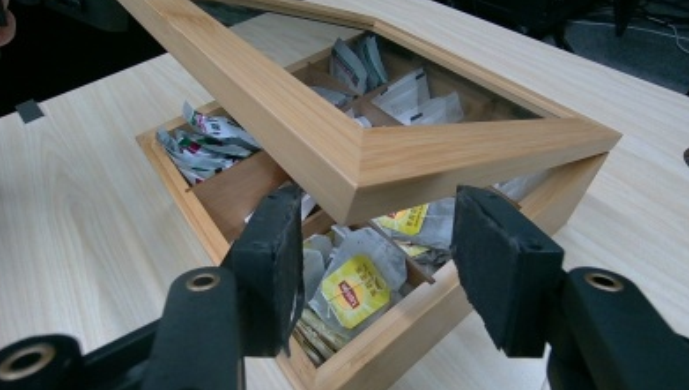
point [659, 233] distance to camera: 11.1 in.
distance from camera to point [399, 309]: 7.1 in.
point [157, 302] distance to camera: 10.8 in.
